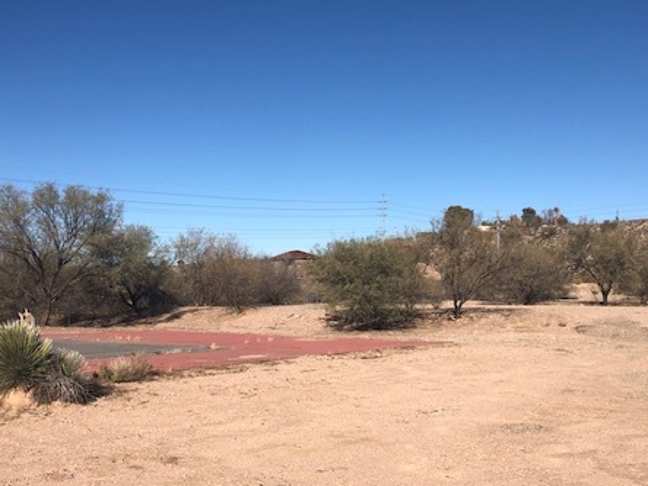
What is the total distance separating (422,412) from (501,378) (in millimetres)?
4789

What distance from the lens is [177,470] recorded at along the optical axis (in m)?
8.20

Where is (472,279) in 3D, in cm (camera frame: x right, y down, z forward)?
(741, 184, 3442)

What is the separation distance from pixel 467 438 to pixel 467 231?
25714 millimetres

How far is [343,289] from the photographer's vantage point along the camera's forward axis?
33413mm

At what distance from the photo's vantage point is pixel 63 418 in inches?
462

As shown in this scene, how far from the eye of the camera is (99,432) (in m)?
10.5

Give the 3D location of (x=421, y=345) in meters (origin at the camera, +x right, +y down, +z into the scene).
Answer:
(3.69, 3.89, 26.06)

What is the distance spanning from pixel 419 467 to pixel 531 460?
141 cm

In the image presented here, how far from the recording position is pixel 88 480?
7.76m

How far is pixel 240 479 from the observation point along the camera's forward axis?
777cm

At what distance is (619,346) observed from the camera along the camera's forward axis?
75.4 feet

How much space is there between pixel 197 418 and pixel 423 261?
81.0ft

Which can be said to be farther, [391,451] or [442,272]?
[442,272]

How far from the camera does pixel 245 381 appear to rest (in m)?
16.3

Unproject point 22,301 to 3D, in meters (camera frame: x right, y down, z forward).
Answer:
(-19.05, 3.73, 43.94)

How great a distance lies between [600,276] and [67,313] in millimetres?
36580

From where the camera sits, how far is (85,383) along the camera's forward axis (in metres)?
13.9

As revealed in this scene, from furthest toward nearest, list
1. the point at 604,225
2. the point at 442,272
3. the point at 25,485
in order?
1. the point at 604,225
2. the point at 442,272
3. the point at 25,485

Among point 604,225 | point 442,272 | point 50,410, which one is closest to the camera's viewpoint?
point 50,410

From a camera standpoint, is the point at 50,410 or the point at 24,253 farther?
the point at 24,253

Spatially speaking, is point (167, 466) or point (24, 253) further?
point (24, 253)

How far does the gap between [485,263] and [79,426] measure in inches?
1037
